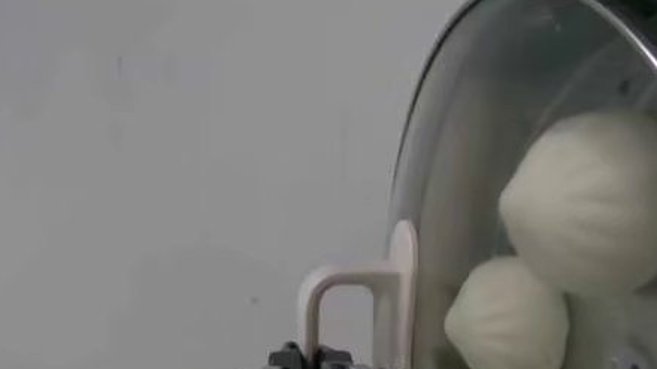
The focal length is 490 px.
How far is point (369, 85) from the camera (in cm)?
47.3
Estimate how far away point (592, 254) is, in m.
0.185
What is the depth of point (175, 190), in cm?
47.9
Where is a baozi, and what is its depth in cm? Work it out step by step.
Position in the image: (595, 199)
Endpoints: (549, 283), (653, 120)
Apparent size = sqrt((653 - 549)**2 + (283 - 120)**2) = 193 px
True size ~ 7.3 cm
Distance = focal length * true size / apparent size = 490 * 7.3 / 193 = 18.5 cm
